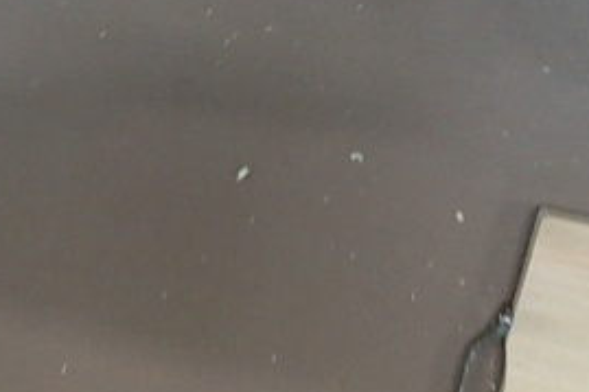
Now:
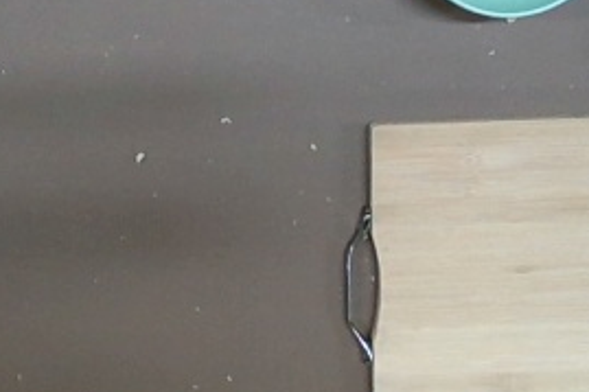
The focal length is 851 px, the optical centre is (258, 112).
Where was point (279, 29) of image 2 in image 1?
[451, 62]
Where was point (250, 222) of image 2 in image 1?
[358, 283]
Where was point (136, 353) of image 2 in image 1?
[194, 385]
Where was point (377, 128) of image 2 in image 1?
[549, 218]
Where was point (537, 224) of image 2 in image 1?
out of view
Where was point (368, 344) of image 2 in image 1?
out of view
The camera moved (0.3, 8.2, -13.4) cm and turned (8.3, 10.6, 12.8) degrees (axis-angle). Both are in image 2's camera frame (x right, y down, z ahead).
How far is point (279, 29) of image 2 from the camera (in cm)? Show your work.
Same point in image 1: (451, 62)
Lens distortion: small
Corrected for the turn = (451, 62) rotated by (-8.3, -10.6, -12.8) degrees = (289, 161)
Shift in y = 161 − 29 = 132 px
Pixels from centre = 161 − 112 = 49 px
Depth = (focal length × move down − pixels from centre × move ahead) ÷ shift = (851 × 8.2 − 49 × (-13.4)) ÷ 132 = (6978.2 − (-656.6)) ÷ 132 = 7634.8 ÷ 132 = 57.8 cm
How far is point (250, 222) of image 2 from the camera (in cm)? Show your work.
Same point in image 1: (358, 283)
Lens distortion: small
Corrected for the turn = (358, 283) rotated by (-8.3, -10.6, -12.8) degrees = (252, 403)
Shift in y = 403 − 222 = 181 px
Pixels from centre = 403 − 112 = 291 px
Depth = (focal length × move down − pixels from centre × move ahead) ÷ shift = (851 × 8.2 − 291 × (-13.4)) ÷ 181 = (6978.2 − (-3899.4)) ÷ 181 = 10877.6 ÷ 181 = 60.1 cm
